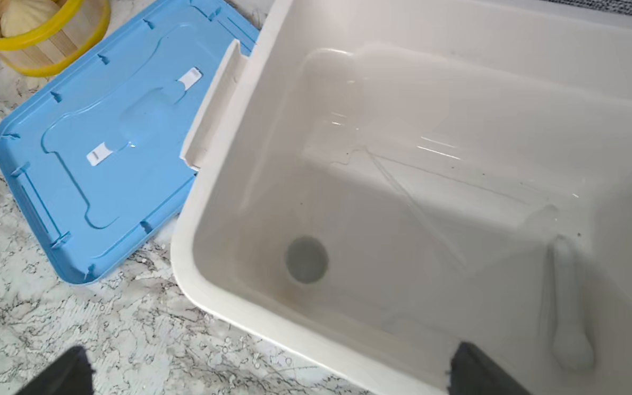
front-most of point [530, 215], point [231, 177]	point [231, 177]
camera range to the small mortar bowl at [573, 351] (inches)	13
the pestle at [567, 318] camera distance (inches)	14
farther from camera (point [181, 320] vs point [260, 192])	point [181, 320]
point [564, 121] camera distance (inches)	12
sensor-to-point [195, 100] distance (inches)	16
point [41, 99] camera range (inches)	16
